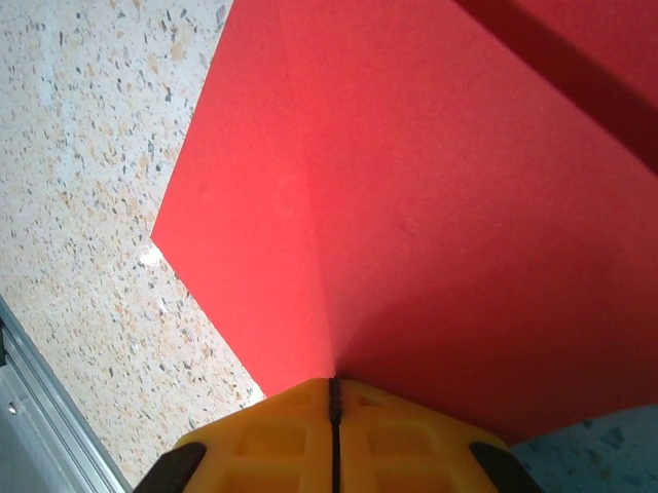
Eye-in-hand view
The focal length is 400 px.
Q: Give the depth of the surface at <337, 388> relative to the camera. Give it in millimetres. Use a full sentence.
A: From where the picture was taken, the surface at <337, 388> is about 82 mm away.
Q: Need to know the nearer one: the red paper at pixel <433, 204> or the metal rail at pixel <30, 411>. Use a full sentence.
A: Checking the red paper at pixel <433, 204> against the metal rail at pixel <30, 411>, the one with less depth is the red paper.
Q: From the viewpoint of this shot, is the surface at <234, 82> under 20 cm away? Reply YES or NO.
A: YES.
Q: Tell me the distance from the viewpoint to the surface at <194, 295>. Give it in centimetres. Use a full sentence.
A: Along the camera's viewing axis, the surface at <194, 295> is 12.1 cm out.
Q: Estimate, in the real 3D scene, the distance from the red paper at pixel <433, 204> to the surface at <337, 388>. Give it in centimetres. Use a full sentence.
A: The segment joining the red paper at pixel <433, 204> and the surface at <337, 388> has a length of 4.2 cm.
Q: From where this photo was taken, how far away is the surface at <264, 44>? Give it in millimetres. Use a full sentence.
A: The distance between the lens and the surface at <264, 44> is 80 mm.
